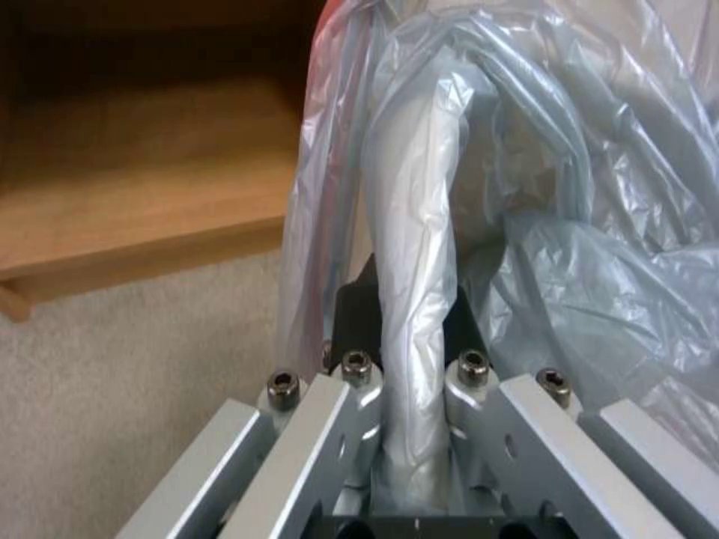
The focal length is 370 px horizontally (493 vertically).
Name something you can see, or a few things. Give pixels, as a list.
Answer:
- garbage bag (412, 299)

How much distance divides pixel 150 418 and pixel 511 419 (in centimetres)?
40.5

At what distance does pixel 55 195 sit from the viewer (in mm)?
393

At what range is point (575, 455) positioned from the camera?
0.219 ft

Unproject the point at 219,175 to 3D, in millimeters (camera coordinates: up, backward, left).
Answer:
(85, -439, 169)

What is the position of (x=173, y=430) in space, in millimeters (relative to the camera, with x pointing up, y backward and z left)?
(-126, -380, 195)

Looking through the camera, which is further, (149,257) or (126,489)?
(149,257)

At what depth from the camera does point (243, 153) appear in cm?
45.8

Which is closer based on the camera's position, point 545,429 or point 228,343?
point 545,429

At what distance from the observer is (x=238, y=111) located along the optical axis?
49.0cm

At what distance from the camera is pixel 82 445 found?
0.361 metres

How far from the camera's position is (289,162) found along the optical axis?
463 millimetres

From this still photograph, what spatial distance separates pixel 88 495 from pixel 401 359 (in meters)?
0.393

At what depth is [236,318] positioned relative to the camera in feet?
1.443

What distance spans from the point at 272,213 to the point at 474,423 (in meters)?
0.370

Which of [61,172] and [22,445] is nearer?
[22,445]

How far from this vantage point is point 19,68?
18.11 inches
